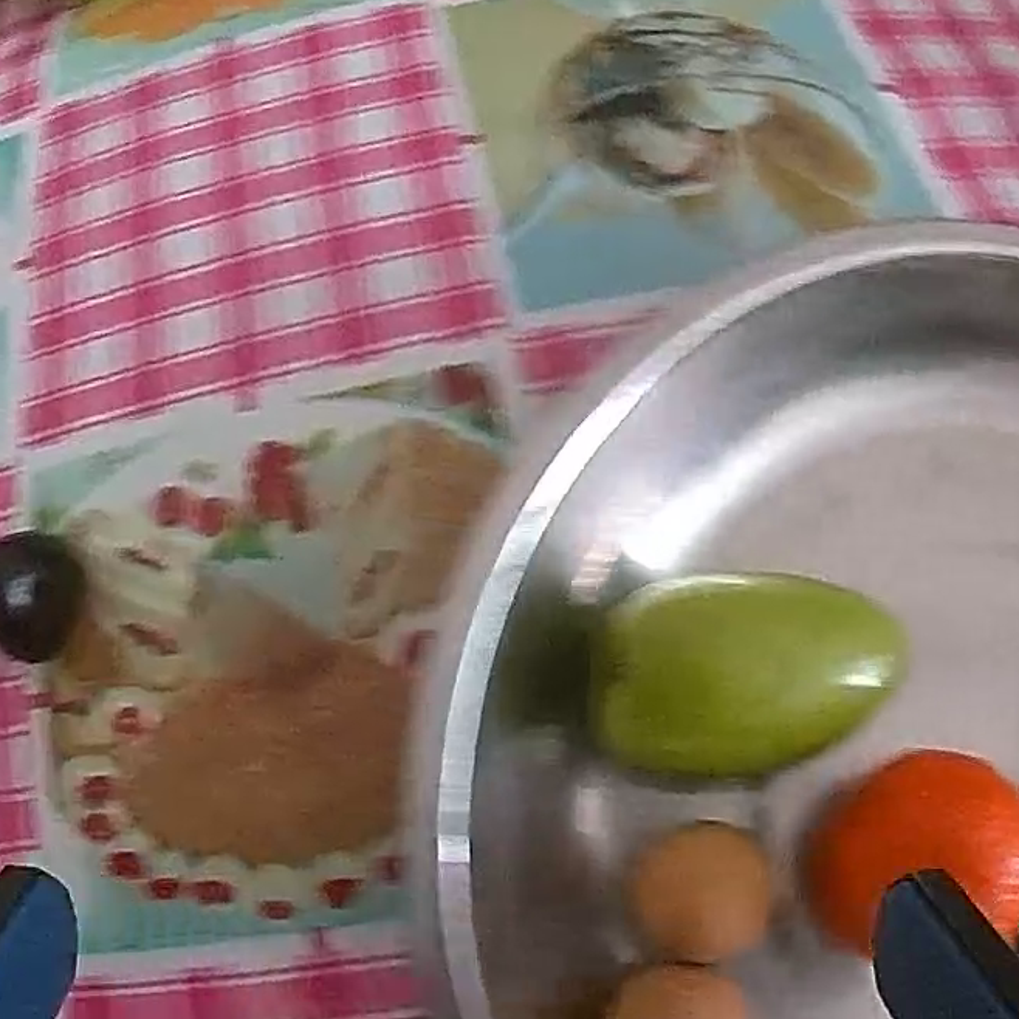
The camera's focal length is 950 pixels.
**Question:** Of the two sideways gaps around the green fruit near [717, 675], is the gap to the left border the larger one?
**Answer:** yes

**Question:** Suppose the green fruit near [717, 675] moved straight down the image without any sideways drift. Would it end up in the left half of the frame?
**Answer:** no

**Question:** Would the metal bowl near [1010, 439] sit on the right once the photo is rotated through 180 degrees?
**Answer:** no

